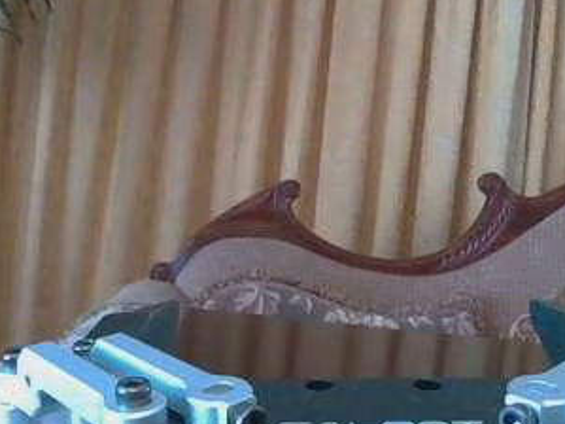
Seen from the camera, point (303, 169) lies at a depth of 252 centimetres.
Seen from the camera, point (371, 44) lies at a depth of 246 centimetres.
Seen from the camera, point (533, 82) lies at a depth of 250 centimetres.
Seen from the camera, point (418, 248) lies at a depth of 250 centimetres.
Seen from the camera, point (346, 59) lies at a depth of 247 centimetres.
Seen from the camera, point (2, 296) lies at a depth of 256 centimetres.
